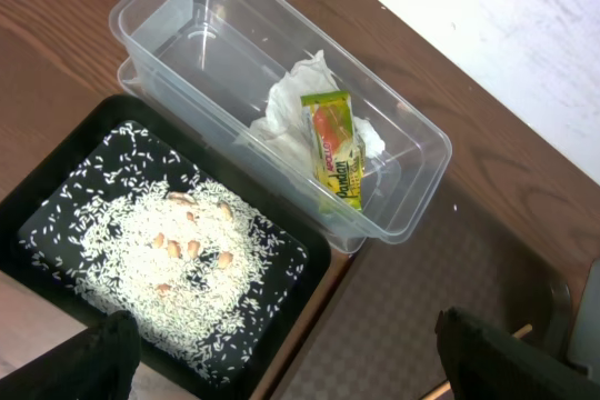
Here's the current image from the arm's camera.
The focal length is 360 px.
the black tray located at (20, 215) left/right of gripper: left
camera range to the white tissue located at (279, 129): 40.4 cm
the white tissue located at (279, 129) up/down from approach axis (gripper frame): down: 3.4 cm
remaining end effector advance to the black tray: 21.9 cm
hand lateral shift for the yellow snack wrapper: right: 5.8 cm
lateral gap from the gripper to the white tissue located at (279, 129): left: 0.8 cm
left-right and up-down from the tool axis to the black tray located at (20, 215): left: 24.5 cm; down: 8.4 cm
